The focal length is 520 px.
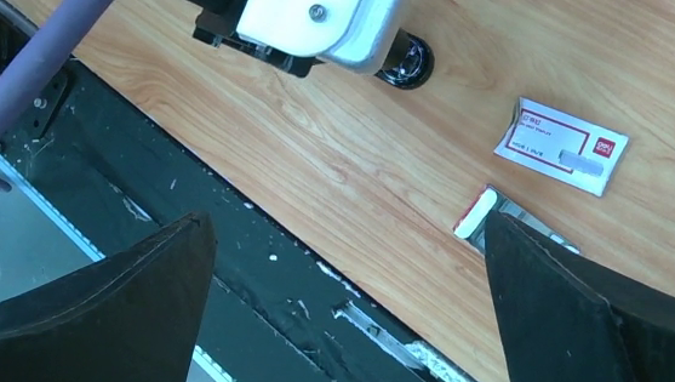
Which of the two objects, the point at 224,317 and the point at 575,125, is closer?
the point at 575,125

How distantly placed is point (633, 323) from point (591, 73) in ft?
0.94

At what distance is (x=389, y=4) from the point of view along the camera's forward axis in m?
0.16

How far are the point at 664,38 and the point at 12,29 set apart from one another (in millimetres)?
533

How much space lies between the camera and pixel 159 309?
105 millimetres

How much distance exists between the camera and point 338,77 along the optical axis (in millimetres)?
373

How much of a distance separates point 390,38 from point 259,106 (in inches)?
9.43

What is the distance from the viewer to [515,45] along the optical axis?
0.33m

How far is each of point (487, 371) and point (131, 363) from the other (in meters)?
0.30

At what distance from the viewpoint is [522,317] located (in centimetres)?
11.1

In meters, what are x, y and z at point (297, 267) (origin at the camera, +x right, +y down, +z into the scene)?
(-0.029, 0.056, 0.388)

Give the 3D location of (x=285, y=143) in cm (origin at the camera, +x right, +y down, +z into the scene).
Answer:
(-3.9, -3.6, 39.0)

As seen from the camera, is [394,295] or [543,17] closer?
[543,17]

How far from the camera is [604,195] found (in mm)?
313

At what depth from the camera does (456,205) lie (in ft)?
1.14

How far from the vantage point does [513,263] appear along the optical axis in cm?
11.6

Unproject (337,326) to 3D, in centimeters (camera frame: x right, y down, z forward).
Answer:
(0.0, 9.6, 37.7)

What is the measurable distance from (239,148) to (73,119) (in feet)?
0.56

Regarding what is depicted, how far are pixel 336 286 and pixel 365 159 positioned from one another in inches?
3.68

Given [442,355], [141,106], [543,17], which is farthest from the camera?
[141,106]

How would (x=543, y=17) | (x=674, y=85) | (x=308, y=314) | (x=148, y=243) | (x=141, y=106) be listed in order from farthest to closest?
1. (x=141, y=106)
2. (x=308, y=314)
3. (x=543, y=17)
4. (x=674, y=85)
5. (x=148, y=243)

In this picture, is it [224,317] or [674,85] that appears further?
[224,317]

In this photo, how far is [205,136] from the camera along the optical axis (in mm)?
415
